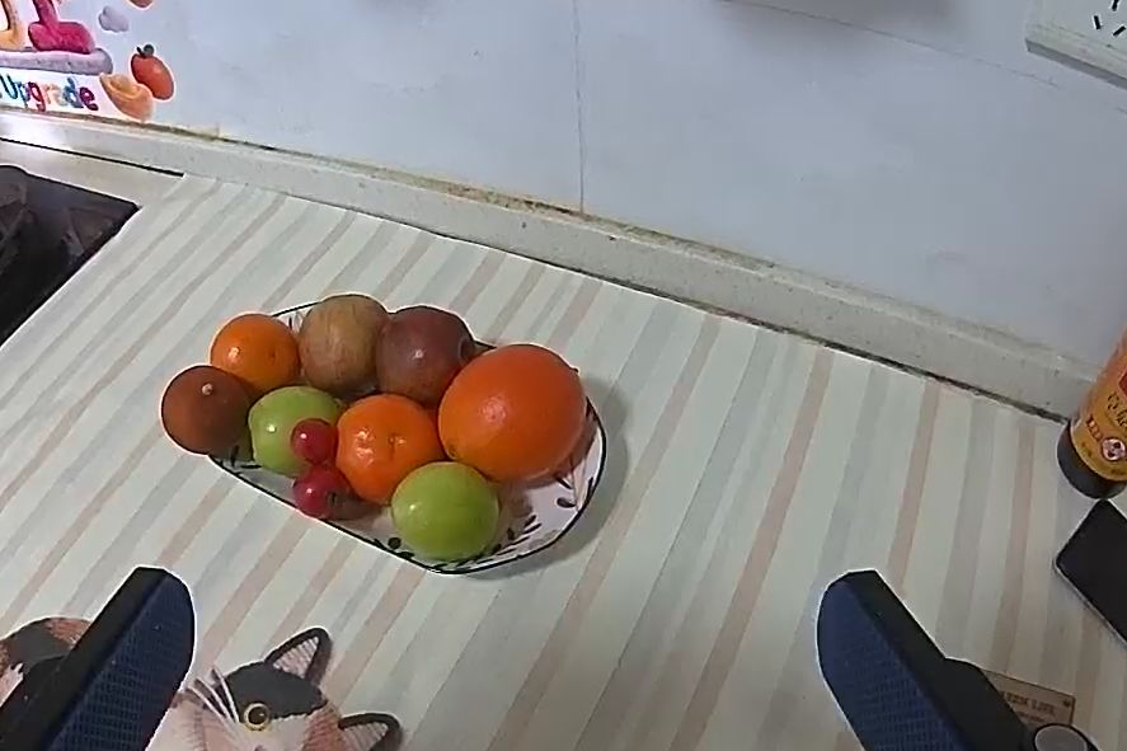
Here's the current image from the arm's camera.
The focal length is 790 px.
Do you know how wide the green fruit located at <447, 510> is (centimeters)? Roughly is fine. 6
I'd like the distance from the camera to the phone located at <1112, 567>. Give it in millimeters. 376
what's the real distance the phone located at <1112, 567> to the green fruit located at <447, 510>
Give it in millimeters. 422
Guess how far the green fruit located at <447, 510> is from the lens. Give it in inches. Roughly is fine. 16
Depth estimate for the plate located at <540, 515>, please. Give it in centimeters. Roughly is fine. 45
